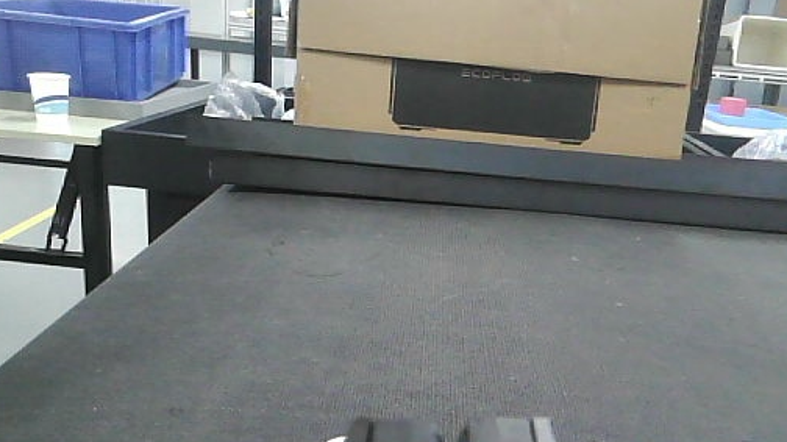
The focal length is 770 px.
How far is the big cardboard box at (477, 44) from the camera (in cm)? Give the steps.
True size ≈ 46.1 cm
Edges: (296, 28), (693, 64)
Size in pixels = √((693 − 296)² + (64 − 28)²) = 399 px
Depth = focal length × true size ÷ size in pixels = 770 × 46.1 ÷ 399 = 89.0 cm
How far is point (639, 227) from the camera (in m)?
0.903
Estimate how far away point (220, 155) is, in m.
0.900
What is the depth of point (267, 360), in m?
0.495
